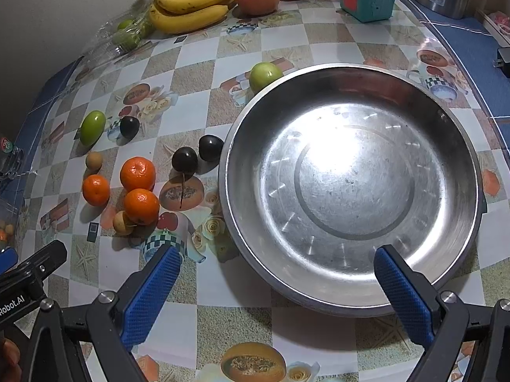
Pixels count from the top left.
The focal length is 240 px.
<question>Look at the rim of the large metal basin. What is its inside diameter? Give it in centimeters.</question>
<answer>Around 22.5 centimetres.</answer>
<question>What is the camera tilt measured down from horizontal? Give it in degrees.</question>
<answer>Around 66 degrees.</answer>
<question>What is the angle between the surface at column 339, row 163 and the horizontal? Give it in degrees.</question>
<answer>Around 1 degree.</answer>
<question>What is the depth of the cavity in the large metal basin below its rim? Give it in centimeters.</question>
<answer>Around 3.1 centimetres.</answer>
